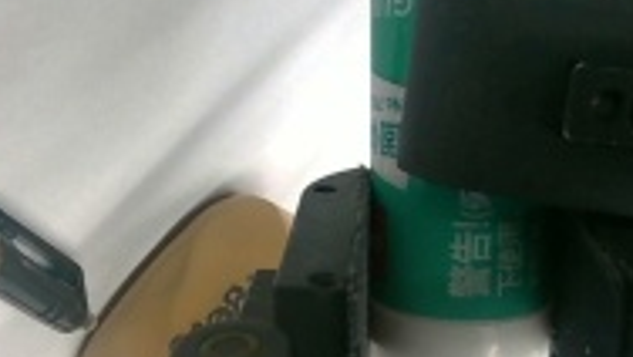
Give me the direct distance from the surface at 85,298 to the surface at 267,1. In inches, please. It comes to 3.5 inches.
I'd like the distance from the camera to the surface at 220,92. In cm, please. The surface at 220,92 sits about 20.5 centimeters away.
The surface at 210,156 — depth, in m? I'd estimate 0.220 meters.
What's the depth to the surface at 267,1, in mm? 197 millimeters.
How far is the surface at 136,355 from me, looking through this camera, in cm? Somewhere near 21.2 centimeters.
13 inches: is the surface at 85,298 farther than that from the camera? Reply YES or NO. NO
